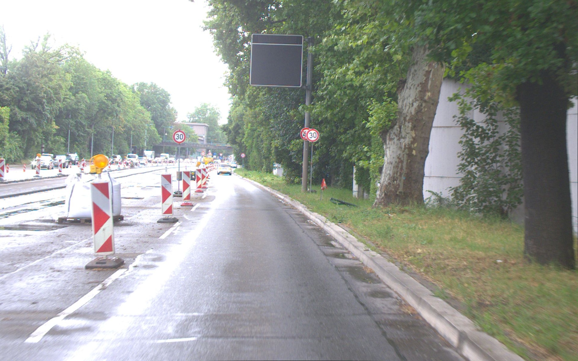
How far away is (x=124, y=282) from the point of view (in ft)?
42.6

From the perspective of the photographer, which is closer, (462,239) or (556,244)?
(556,244)

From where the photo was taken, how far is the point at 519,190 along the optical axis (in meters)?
26.1

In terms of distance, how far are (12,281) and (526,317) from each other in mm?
6764

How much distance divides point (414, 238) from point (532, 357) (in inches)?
423

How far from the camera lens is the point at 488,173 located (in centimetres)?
2730

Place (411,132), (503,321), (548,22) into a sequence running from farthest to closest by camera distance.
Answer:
(411,132) > (548,22) > (503,321)

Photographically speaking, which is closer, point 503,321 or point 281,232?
point 503,321

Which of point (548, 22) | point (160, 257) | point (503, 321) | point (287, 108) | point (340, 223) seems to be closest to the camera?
point (503, 321)

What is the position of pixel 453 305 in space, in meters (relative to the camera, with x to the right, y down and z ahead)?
(1.62, 1.25, 10.05)

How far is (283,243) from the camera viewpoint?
1934cm

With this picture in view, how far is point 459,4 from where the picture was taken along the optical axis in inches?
478

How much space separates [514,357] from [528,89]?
7185 millimetres

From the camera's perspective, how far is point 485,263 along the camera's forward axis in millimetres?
13570

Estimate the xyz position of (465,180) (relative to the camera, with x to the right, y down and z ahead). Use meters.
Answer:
(5.33, 0.11, 30.80)

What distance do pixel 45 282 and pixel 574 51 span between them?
752 centimetres

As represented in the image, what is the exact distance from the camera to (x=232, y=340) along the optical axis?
8915mm

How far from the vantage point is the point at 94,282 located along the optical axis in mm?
12733

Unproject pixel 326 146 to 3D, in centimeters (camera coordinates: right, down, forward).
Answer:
(212, -164, 5565)

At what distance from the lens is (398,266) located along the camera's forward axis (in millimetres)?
13951

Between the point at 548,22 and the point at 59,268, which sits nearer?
the point at 548,22

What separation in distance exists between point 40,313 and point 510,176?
17.7 m

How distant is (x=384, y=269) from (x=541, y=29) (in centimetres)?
428
